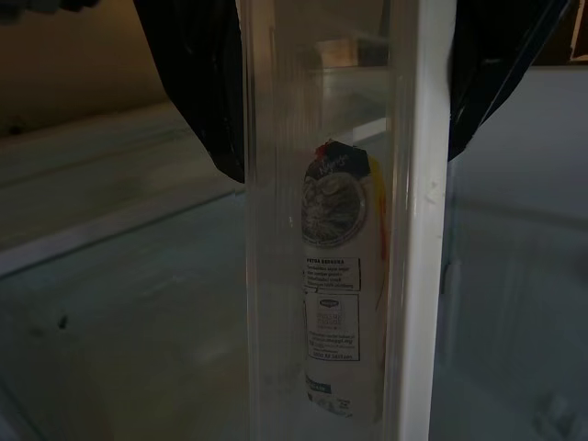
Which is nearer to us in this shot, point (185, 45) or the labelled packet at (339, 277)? I'd say point (185, 45).
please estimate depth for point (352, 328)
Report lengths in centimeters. 10.8 cm from the camera.
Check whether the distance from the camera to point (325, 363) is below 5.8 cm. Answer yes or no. no
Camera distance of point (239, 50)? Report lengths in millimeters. It's roughly 76 mm from the lens.
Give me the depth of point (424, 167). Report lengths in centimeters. I'd say 7.5 cm.
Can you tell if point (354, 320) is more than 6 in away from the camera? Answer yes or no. no
